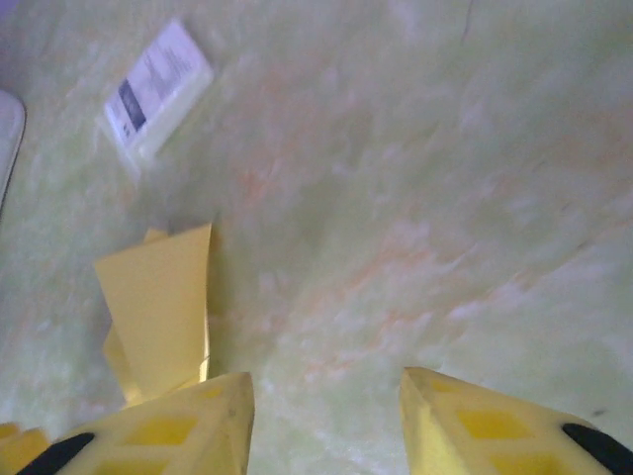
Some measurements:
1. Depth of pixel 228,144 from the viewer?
around 0.288 meters
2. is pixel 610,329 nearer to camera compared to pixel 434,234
yes
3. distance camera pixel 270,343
around 0.251 meters
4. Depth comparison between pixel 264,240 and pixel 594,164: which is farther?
pixel 264,240
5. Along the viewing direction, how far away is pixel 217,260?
around 0.282 meters
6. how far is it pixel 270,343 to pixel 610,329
around 0.182 meters
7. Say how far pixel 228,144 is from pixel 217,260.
around 0.087 meters
